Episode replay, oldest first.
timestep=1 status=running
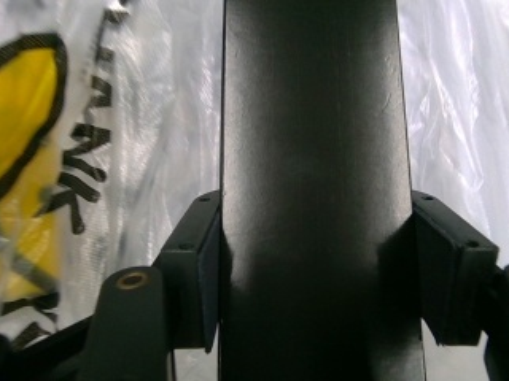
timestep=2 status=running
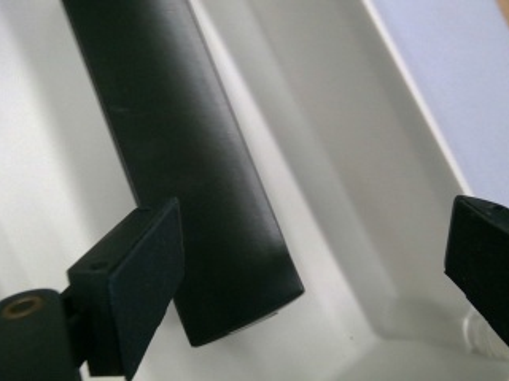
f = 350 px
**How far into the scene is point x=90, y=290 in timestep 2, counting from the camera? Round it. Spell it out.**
Six centimetres.

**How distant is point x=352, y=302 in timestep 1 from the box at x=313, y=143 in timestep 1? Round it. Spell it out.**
Four centimetres.

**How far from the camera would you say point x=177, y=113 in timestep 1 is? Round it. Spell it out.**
Sixteen centimetres.

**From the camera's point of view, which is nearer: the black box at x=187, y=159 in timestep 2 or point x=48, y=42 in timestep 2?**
The black box at x=187, y=159 in timestep 2.

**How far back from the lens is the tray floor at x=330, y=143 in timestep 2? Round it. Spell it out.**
Twenty-one centimetres.

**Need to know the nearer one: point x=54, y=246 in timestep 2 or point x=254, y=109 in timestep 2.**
Point x=54, y=246 in timestep 2.

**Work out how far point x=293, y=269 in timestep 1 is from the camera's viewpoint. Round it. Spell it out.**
Seven centimetres.

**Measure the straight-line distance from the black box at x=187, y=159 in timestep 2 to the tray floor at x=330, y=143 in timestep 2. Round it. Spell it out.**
Ten centimetres.

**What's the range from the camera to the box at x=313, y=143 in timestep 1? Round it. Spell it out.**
Eight centimetres.

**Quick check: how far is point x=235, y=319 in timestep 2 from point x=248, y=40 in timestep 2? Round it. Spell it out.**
Seventeen centimetres.

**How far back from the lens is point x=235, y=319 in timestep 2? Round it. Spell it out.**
Thirteen centimetres.

